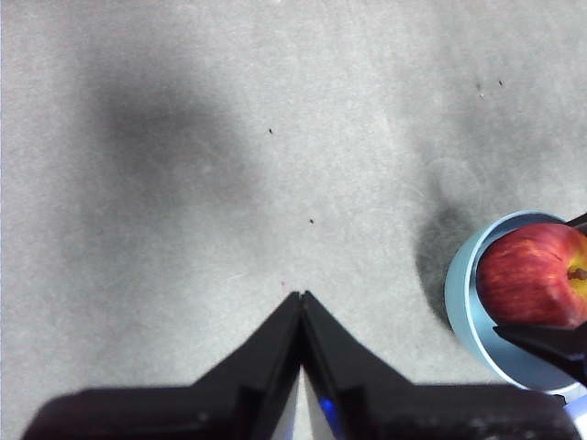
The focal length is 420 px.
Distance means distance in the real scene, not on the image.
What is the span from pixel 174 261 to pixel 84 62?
145 millimetres

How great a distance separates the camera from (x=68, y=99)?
0.271m

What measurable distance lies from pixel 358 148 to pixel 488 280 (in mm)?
131

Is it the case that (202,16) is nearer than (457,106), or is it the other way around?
(202,16)

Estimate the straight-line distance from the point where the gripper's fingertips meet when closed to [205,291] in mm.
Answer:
156

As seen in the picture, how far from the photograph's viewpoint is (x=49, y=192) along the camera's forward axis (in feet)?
0.852

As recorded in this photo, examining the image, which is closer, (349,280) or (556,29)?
(349,280)

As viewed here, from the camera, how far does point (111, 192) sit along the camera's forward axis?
0.269m

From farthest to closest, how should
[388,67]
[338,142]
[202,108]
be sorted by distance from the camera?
[388,67] > [338,142] > [202,108]

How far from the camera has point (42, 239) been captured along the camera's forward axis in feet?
0.835

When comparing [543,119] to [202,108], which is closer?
[202,108]

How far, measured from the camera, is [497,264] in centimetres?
27.4

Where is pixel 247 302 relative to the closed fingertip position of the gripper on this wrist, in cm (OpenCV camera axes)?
(-3.6, 2.8, 14.7)

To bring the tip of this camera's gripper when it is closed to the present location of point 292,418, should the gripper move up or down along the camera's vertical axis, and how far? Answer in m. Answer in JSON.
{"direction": "down", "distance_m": 0.023}

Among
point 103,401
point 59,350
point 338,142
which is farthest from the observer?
point 338,142

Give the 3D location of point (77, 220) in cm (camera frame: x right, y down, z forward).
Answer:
(-13.9, 0.0, 26.1)

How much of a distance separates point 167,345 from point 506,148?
310 millimetres

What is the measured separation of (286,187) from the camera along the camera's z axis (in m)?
0.301

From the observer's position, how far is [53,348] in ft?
0.808

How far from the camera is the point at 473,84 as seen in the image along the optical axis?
0.359 metres

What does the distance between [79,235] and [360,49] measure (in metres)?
0.249

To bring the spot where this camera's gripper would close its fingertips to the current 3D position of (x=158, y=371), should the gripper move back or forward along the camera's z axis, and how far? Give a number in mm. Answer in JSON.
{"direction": "forward", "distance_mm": 126}

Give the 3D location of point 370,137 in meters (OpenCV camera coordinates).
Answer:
(0.054, -0.065, 0.325)

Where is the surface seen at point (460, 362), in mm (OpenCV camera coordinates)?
(121, 107, 315)

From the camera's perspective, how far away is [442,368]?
310 mm

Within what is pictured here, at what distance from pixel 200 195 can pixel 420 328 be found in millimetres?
187

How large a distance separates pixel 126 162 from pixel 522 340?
274 mm
